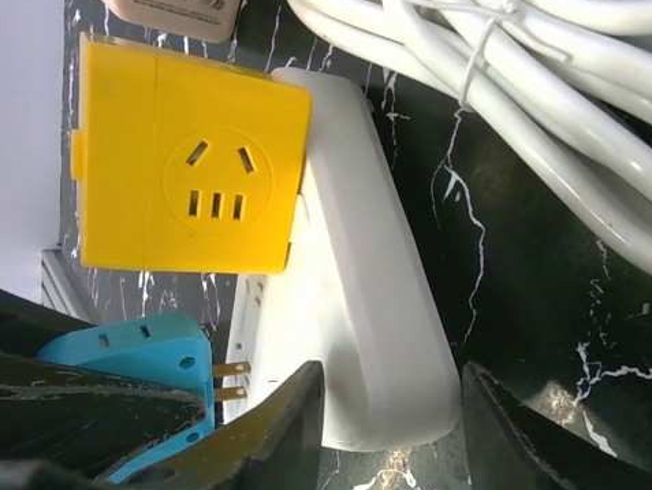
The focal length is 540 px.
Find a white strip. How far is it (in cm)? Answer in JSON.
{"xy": [367, 285], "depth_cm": 14.6}
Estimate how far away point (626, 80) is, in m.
0.101
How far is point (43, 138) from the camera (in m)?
0.562
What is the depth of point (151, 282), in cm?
37.7
